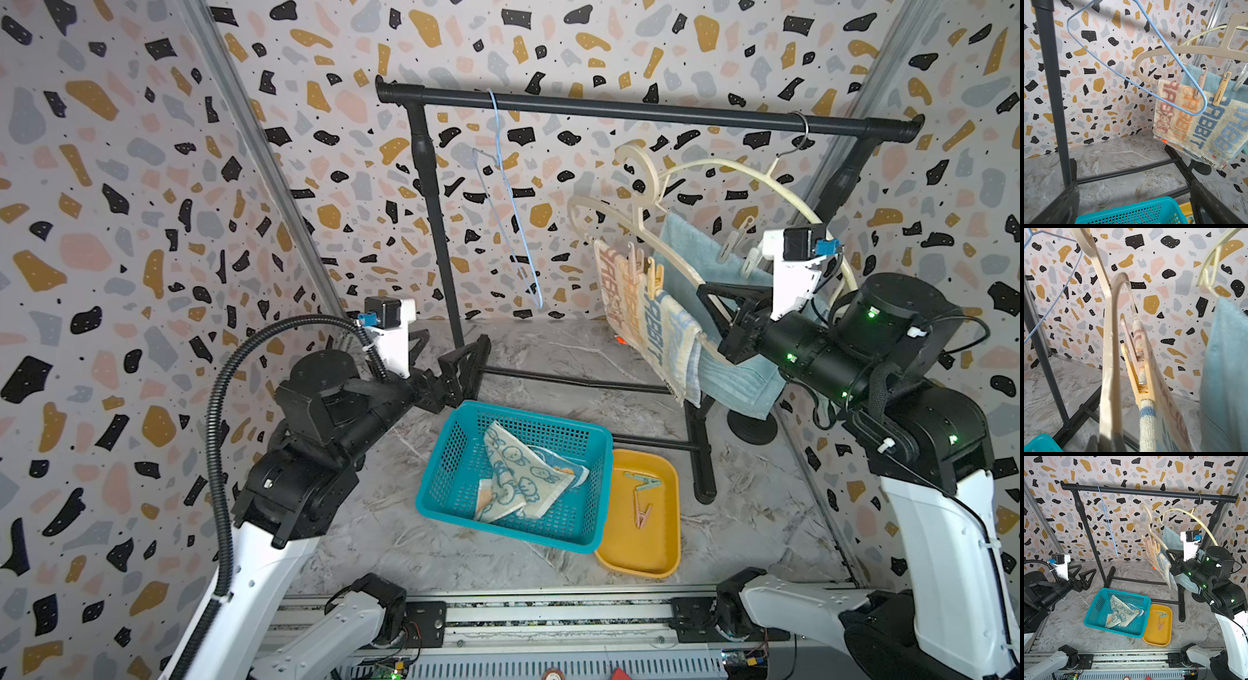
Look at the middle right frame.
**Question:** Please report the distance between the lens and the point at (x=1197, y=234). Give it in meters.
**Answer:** 0.519 meters.

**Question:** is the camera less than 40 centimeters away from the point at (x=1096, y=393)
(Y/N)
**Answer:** N.

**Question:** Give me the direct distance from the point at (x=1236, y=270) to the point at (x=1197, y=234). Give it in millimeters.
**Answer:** 124 millimeters.

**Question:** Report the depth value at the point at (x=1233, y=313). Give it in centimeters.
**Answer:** 26.2 centimeters.

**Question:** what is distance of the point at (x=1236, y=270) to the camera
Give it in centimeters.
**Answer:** 52.6 centimeters.

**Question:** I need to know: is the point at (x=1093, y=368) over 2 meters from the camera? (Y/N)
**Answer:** N.

